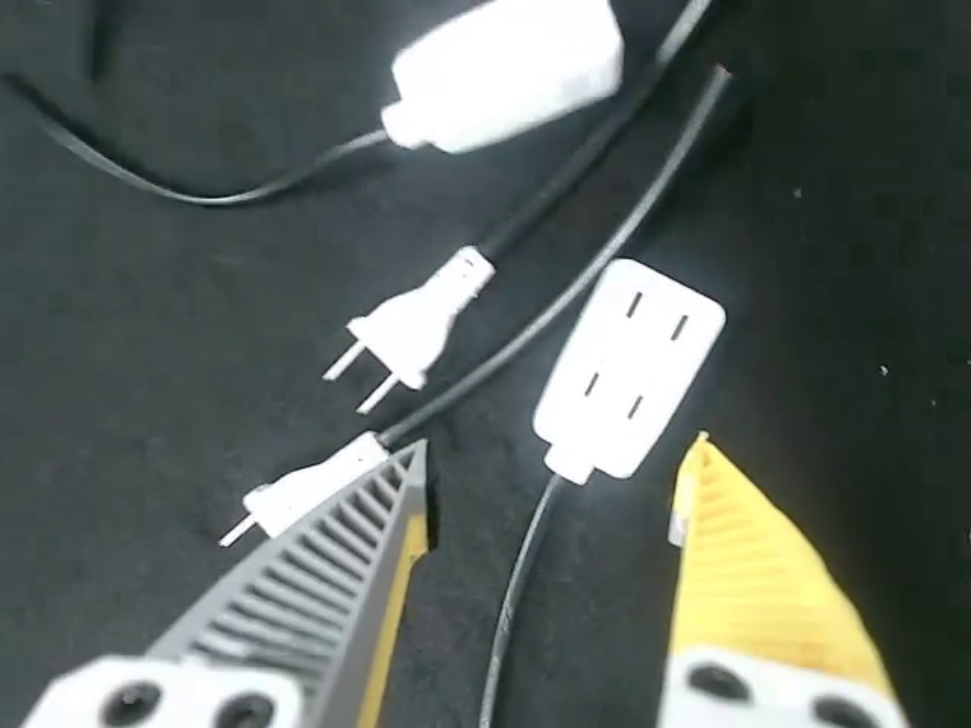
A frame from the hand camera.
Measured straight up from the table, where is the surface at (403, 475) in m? 0.068 metres
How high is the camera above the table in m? 0.183 metres
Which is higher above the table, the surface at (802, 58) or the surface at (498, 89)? The surface at (498, 89)
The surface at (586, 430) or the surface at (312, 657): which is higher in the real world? The surface at (312, 657)
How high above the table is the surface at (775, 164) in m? 0.000 metres
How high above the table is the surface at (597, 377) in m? 0.019 metres
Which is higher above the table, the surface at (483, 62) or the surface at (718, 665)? The surface at (718, 665)
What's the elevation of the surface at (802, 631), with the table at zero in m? 0.098 metres
